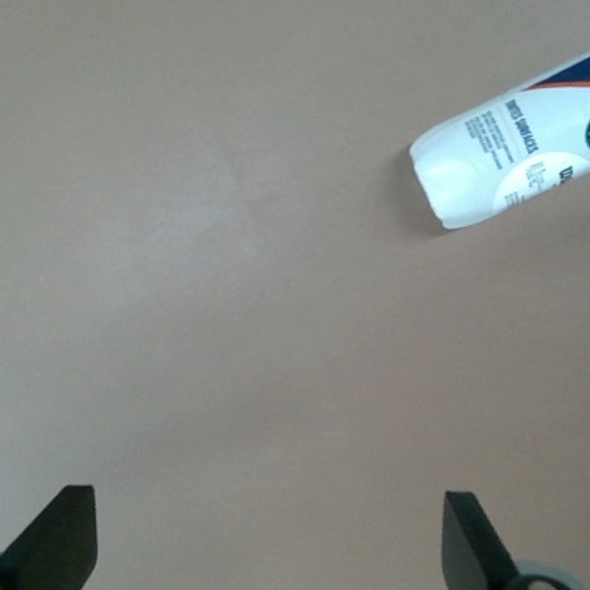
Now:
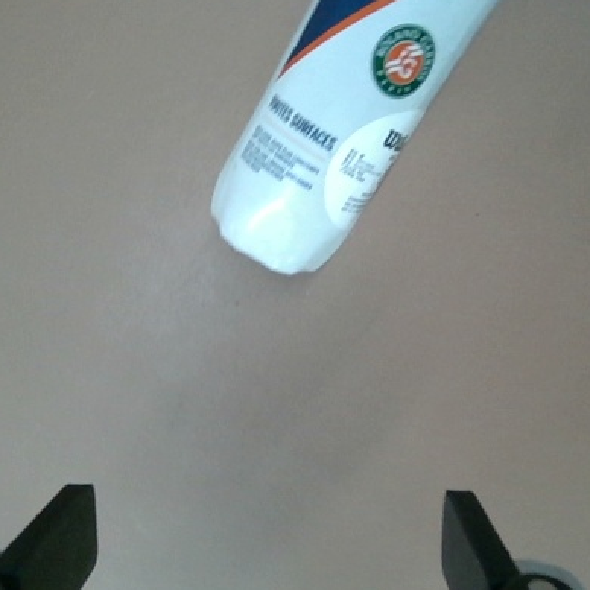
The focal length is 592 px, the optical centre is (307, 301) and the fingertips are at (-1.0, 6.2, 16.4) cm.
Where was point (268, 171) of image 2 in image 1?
[480, 142]
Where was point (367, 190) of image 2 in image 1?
[526, 195]
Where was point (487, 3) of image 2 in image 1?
out of view
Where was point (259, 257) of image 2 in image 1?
[428, 194]
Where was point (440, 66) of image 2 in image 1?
out of view
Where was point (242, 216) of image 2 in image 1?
[440, 160]
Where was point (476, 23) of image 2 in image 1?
out of view
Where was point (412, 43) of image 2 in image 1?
out of view
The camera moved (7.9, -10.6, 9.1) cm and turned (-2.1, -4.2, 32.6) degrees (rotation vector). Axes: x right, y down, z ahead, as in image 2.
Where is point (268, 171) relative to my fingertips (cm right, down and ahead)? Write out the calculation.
In image 1: (480, 142)
Lens distortion: small
With the camera's turn undone = (480, 142) rotated by (2.1, 4.2, -32.6) degrees = (405, 34)
Parallax in x = 405 - 268 = 137 px
Pixels from centre = 405 - 307 = 98 px
Depth = (focal length * move right - pixels from centre * move ahead) / parallax = (592 * 7.9 - 98 * 9.1) / 137 = (4676.8 - 891.8) / 137 = 3785 / 137 = 27.6 cm
Right of the camera = (x - centre x) * depth / focal length = (268 - 307) * 27.6 / 592 = -1.8 cm
Down from the camera = (y - centre y) * depth / focal length = (171 - 301) * 27.6 / 592 = -6.1 cm
From the fingertips = (right, down, depth) - fingertips = (-1.8, -6.1, 27.6) - (-1.0, 6.2, 16.4) = (-0.8, -12.3, 11.2) cm
Between the fingers? no
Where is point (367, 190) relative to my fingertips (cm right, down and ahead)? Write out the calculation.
In image 1: (526, 195)
Lens distortion: small
With the camera's turn undone = (526, 195) rotated by (2.1, 4.2, -32.6) degrees = (475, 53)
Parallax in y = 53 - 190 = -137 px
Pixels from centre = 53 - 301 = -248 px
Depth = (focal length * move down - pixels from centre * move ahead) / parallax = (592 * (-10.6) - (-248) * 9.1) / (-137) = (-6275.2 - (-2256.8)) / (-137) = -4018.4 / (-137) = 29.3 cm
Right of the camera = (x - centre x) * depth / focal length = (367 - 307) * 29.3 / 592 = 3.0 cm
Down from the camera = (y - centre y) * depth / focal length = (190 - 301) * 29.3 / 592 = -5.5 cm
From the fingertips = (right, down, depth) - fingertips = (3.0, -5.5, 29.3) - (-1.0, 6.2, 16.4) = (4.0, -11.7, 12.9) cm
Between the fingers? no
